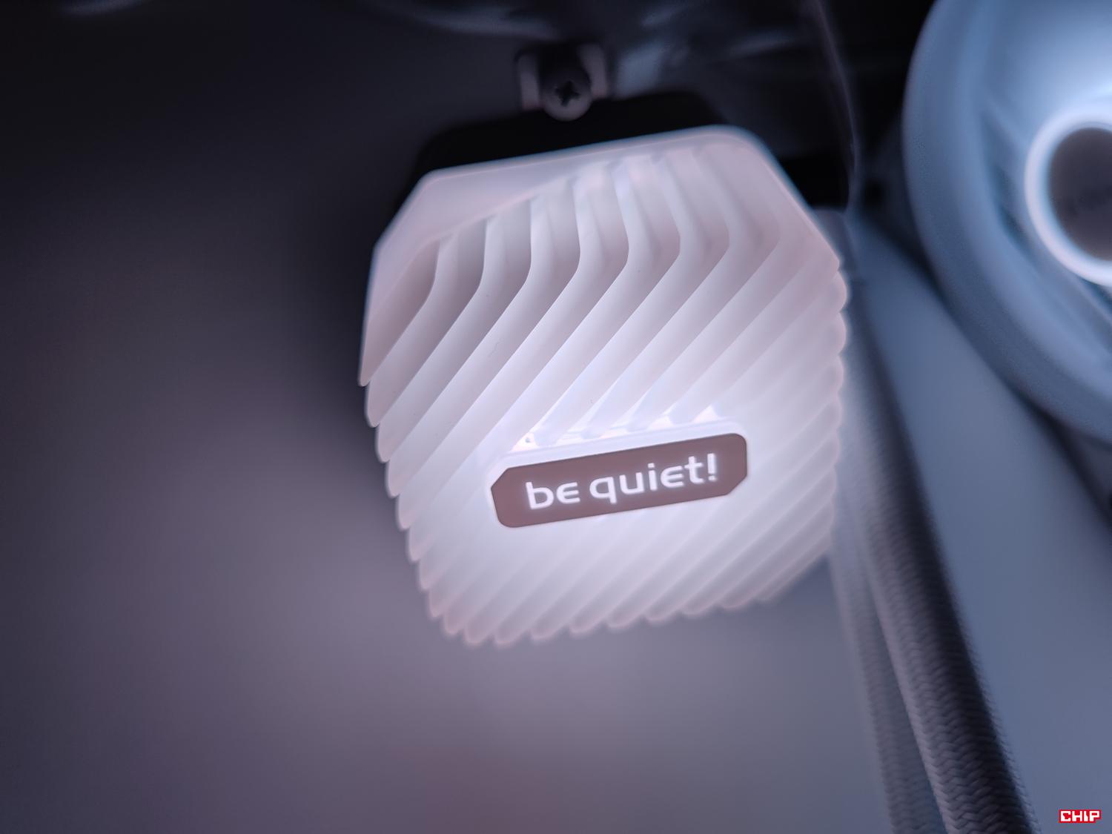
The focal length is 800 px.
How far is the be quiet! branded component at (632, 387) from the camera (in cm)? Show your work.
Edge pixels: (603, 145), (603, 628)
Physical size: about 8.6 cm
Apparent size = 628 - 145 = 483 px
Depth = focal length * physical size / apparent size = 800 * 8.6 / 483 = 14.2 cm
